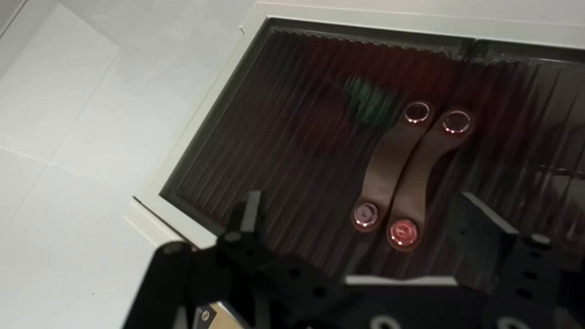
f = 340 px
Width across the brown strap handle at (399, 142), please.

0.021m.

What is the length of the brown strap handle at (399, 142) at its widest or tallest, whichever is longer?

0.095m.

